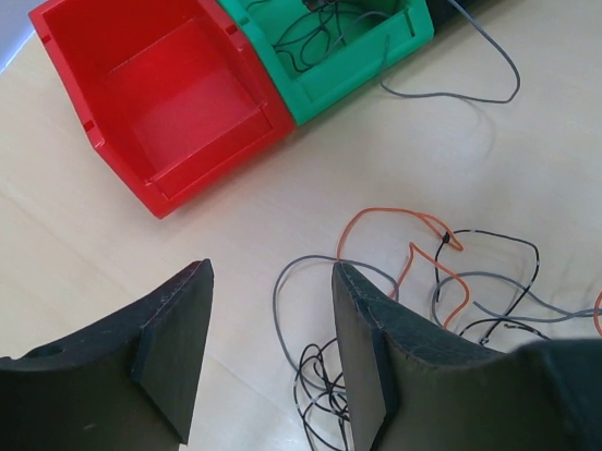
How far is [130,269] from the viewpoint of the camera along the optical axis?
321 mm

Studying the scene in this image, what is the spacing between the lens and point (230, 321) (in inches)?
11.73

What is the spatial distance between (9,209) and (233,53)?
237mm

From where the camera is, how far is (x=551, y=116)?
307 mm

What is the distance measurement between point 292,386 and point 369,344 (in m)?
0.21

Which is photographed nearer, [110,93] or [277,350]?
[277,350]

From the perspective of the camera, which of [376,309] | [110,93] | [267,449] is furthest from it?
[110,93]

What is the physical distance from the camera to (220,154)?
296 mm

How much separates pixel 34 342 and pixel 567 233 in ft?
1.27

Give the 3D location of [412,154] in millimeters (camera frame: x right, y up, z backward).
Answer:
(82, 52, -314)

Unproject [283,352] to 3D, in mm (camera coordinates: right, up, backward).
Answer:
(-12, -85, -286)

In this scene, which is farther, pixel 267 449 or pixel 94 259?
pixel 94 259

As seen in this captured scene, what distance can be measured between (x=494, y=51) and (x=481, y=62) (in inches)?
0.54

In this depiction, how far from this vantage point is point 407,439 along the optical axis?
2.53 inches

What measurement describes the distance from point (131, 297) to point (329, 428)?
0.554ft

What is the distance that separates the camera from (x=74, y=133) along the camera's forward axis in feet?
1.21

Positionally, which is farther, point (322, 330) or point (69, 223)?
point (69, 223)

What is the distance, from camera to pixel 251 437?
0.27 m

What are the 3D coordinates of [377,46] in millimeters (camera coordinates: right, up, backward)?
(54, 127, -302)

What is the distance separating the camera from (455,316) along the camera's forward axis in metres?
0.28

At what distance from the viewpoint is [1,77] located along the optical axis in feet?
1.32

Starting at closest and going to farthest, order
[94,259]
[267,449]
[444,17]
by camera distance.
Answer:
1. [267,449]
2. [444,17]
3. [94,259]

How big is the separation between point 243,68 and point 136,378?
10.08 inches
